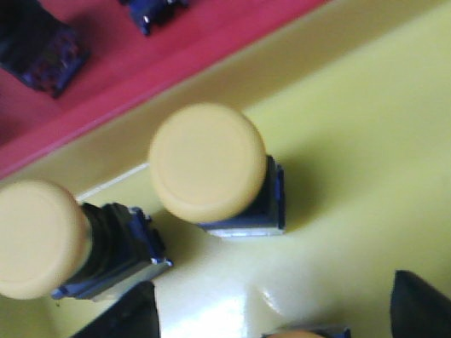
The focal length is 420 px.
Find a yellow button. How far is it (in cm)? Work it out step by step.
Pixel: (207, 151)
Edge pixels: (196, 105), (219, 220)
Size in pixels = √((219 − 196)² + (220 − 105)²) = 117 px
True size ≈ 3.8 cm
Depth = focal length × true size ÷ size in pixels = 420 × 3.8 ÷ 117 = 13.6 cm
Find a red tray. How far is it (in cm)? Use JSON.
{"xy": [131, 65], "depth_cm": 23.1}
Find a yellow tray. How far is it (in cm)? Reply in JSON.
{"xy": [398, 111], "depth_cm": 20.8}
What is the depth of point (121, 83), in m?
0.194
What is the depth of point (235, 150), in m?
0.133
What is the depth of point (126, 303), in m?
0.097
